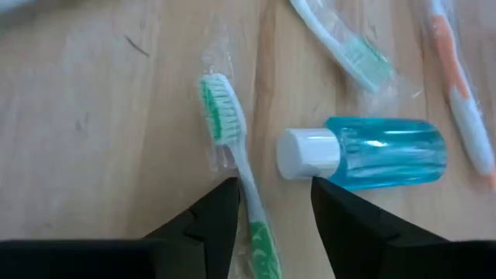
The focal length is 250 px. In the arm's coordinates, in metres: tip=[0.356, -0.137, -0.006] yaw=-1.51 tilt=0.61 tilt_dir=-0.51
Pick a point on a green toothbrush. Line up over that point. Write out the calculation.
Green toothbrush: at (232, 147)
Where the gripper would land: (273, 186)
Gap right in the picture ≈ -0.020 m
Gap up in the picture ≈ 0.014 m
Picture right, in the arm's axes = (cos(yaw), sin(yaw)) = (cos(-1.51), sin(-1.51)) = (0.061, -0.998)
Picture up, in the arm's axes = (-sin(yaw), cos(yaw)) = (0.998, 0.061)
Move = gap right × picture right + gap up × picture up = -0.020 × (0.061, -0.998) + 0.014 × (0.998, 0.061) = (0.013, 0.021) m
Goal = tip + move = (0.356, -0.137) + (0.013, 0.021) = (0.369, -0.116) m
Length of the move = √(0.013² + 0.021²) = 0.025 m
Lined up before moving (within 0.02 m)? 0.025 ≥ 0.02, so no
